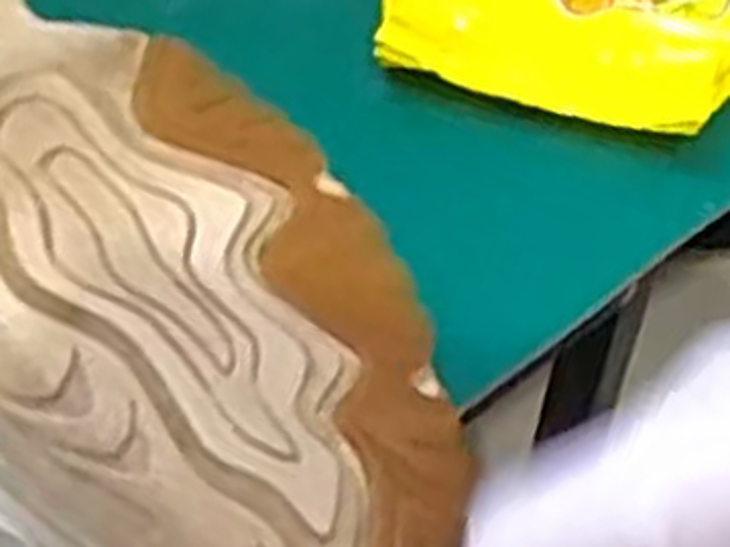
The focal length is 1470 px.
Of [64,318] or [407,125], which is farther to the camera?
[407,125]

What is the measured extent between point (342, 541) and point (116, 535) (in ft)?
0.135

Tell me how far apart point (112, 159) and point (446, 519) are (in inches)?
3.78

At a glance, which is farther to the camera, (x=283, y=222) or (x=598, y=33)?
(x=598, y=33)

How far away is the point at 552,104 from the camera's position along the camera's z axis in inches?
15.87

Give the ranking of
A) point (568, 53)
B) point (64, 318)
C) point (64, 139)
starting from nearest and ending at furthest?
point (64, 318) → point (64, 139) → point (568, 53)

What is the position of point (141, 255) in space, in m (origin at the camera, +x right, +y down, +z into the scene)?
(-0.041, -0.003, 0.271)

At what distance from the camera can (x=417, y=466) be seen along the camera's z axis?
29.1 centimetres

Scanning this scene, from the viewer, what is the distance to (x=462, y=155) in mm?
411

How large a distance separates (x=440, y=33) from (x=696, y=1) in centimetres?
7.9

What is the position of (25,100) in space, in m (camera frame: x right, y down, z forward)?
(-0.067, -0.034, 0.289)

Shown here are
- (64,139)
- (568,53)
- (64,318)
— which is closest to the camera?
(64,318)

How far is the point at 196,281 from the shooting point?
0.275m

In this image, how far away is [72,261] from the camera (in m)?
0.261

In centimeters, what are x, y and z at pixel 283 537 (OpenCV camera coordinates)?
(-1.4, 4.6, 25.8)

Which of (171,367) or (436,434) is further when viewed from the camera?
(436,434)

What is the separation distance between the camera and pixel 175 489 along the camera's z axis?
0.247 m

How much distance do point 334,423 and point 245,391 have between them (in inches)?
0.90

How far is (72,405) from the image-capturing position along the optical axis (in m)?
0.244

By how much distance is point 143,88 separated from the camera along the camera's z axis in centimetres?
31.0

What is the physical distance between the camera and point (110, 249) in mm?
268

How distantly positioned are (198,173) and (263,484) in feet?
0.231

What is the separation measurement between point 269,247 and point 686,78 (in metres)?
0.159
